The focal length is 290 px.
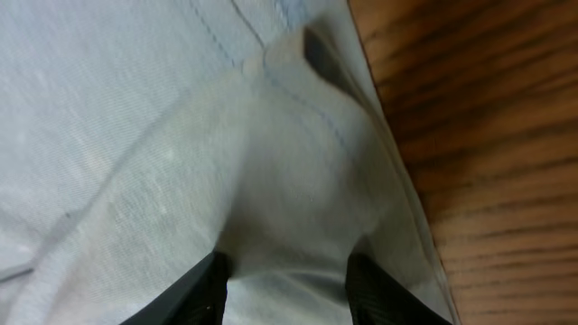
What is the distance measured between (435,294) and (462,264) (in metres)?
0.015

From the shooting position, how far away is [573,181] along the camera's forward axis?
67 millimetres

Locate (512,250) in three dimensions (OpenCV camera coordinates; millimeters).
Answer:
(62, 24, 79)

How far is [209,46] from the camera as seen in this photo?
2.89 inches

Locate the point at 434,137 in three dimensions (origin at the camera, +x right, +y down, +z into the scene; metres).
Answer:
(0.036, -0.006, 0.071)

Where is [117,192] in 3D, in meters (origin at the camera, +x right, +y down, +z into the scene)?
(-0.058, 0.011, 0.100)

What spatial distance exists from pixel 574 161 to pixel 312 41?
0.065 m

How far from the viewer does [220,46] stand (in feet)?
0.239

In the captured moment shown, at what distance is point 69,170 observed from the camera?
0.339ft

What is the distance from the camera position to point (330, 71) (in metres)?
0.069

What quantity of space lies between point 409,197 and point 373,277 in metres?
0.023

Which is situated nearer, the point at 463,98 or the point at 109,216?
the point at 463,98

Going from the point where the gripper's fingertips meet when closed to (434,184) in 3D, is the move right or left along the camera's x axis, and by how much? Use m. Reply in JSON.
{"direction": "right", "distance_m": 0.039}

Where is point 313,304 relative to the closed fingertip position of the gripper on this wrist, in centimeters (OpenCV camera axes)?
(1.0, 1.6, 0.8)

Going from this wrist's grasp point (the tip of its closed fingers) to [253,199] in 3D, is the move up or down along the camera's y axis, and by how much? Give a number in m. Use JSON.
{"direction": "up", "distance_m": 0.023}

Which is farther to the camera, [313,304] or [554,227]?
[313,304]

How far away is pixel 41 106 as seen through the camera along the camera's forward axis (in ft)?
0.312

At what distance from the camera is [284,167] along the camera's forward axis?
8.3cm

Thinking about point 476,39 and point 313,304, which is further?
point 313,304

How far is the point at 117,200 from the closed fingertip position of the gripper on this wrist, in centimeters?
6.2

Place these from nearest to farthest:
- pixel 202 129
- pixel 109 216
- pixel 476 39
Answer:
1. pixel 476 39
2. pixel 202 129
3. pixel 109 216

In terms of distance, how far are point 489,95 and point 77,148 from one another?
0.121 metres

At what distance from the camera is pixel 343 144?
0.076 m

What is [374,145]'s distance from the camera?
0.074 meters

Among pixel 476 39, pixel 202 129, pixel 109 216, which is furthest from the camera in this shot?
pixel 109 216

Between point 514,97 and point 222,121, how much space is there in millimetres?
69

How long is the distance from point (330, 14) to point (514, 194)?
0.062 meters
